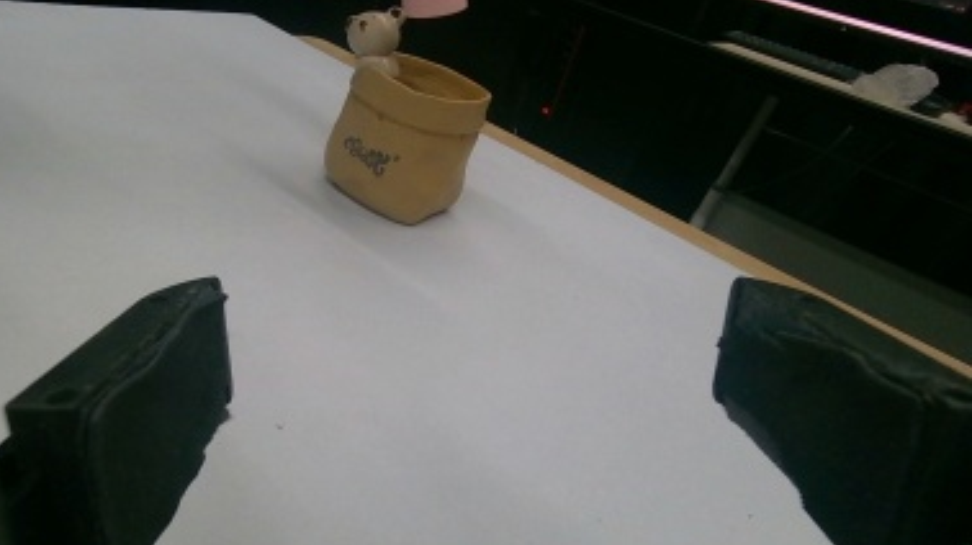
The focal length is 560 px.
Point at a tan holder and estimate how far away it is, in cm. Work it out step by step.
Location: (405, 140)
Edges: (340, 117), (467, 159)
Apparent size = √((467 − 340)² + (159 − 117)²) = 134 px
Actual size ≈ 7.6 cm
Distance = focal length × actual size ÷ apparent size = 560 × 7.6 ÷ 134 = 31.8 cm
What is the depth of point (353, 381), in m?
0.214
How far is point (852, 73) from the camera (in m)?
1.191
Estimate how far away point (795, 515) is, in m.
0.212
